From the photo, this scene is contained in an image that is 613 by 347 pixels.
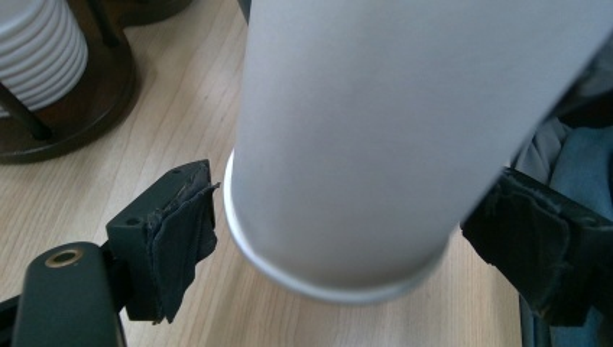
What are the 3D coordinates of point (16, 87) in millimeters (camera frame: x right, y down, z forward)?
(-129, -38, 139)

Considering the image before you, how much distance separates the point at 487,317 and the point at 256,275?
0.14 m

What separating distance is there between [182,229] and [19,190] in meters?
0.14

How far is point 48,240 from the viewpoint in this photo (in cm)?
14.7

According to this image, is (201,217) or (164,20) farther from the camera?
(164,20)

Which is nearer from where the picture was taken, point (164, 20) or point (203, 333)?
point (203, 333)

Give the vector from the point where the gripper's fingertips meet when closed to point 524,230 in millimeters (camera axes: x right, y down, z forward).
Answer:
(39, 5, -44)

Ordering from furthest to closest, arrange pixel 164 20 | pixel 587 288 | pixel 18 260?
1. pixel 164 20
2. pixel 18 260
3. pixel 587 288

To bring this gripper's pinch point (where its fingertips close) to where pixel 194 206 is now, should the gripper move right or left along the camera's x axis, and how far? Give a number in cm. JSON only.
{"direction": "left", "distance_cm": 3.8}

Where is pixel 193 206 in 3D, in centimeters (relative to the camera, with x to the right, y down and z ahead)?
(-2.8, 0.8, 7.8)

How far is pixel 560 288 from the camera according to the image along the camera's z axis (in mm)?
61

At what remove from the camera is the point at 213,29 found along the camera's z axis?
21.5 cm

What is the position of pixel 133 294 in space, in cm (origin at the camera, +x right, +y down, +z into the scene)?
(-3.6, 2.5, 6.6)

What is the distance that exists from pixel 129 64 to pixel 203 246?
145 mm

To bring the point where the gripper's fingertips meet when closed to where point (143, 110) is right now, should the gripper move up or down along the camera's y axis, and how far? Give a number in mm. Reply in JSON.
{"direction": "up", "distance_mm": 44}

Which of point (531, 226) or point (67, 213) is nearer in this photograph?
point (531, 226)

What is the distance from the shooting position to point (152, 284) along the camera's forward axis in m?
0.07

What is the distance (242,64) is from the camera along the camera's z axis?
21.0cm

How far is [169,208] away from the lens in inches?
2.76

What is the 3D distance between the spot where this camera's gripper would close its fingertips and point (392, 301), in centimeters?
9.7

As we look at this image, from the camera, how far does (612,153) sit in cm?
21.5

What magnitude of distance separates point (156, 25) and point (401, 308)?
0.760 feet

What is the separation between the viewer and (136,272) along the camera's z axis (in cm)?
6.4

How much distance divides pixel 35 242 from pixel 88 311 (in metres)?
0.14

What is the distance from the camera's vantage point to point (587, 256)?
0.06m

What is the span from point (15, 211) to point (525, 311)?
28.3cm

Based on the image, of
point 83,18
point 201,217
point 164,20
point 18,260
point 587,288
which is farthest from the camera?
point 164,20
